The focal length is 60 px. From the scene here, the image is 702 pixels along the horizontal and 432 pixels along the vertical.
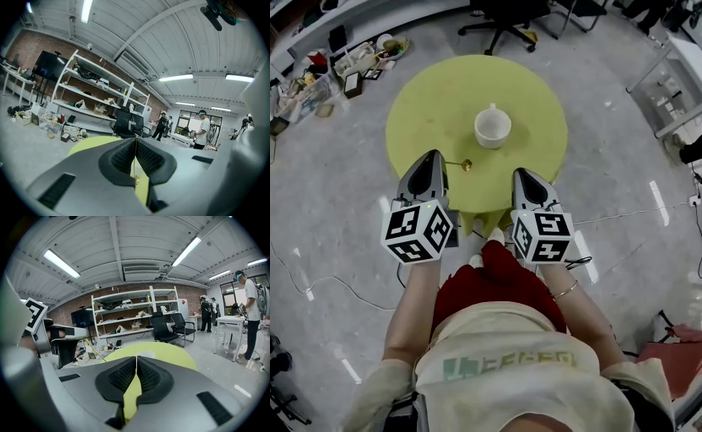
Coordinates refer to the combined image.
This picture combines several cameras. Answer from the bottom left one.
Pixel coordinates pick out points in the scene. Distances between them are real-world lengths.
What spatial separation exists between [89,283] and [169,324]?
4115mm

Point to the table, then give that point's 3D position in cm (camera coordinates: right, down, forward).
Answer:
(173, 355), at (26.8, 22.6, 40.1)

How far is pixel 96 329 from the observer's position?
6.705 ft

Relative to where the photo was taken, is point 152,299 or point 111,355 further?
point 152,299

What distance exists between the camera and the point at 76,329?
4.95 inches

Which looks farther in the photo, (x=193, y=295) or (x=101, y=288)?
(x=193, y=295)

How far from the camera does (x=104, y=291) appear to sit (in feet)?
8.618

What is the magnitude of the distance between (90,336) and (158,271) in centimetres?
393.0

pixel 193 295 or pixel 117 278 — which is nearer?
pixel 117 278

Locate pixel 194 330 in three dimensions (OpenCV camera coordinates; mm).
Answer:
(1883, 199, 1639)

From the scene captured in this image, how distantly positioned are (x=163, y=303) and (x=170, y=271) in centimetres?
154.8

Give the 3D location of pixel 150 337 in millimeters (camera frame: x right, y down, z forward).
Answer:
(637, 550, 2742)

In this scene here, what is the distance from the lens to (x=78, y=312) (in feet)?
6.955

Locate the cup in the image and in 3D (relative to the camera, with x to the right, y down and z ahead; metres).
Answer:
[145, 354], at (0.057, 0.177, 0.363)

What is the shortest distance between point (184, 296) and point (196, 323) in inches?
68.03

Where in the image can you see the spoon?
(93, 350)

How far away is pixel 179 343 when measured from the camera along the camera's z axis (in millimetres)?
2115

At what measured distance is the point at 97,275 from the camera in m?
2.088

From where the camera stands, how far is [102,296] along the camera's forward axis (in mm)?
1974

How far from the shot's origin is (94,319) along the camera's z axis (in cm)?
199.6
